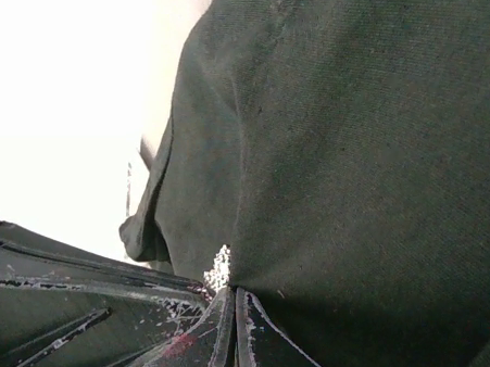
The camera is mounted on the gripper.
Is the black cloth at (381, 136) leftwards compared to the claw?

no

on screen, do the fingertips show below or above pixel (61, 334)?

above

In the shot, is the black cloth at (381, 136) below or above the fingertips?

above

